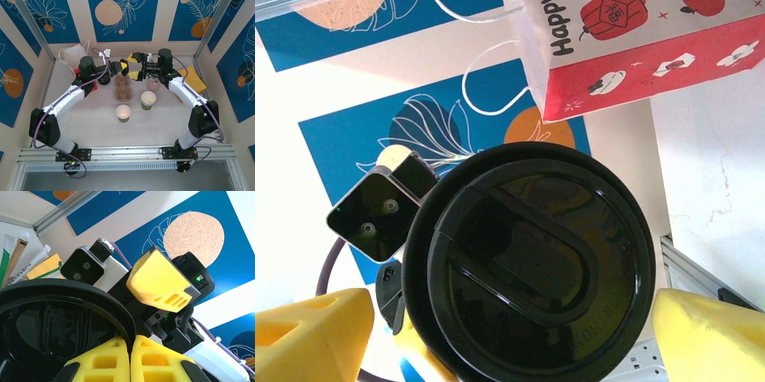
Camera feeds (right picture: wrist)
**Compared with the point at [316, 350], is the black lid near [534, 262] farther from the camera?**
yes

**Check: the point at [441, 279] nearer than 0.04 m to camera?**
no

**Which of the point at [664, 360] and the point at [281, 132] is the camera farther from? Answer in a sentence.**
Ranking the point at [664, 360] and the point at [281, 132] by depth, the farther comes out as the point at [281, 132].

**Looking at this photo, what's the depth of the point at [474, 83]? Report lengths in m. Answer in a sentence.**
Relative to the camera, the point at [474, 83] sits at a depth of 0.677 m.

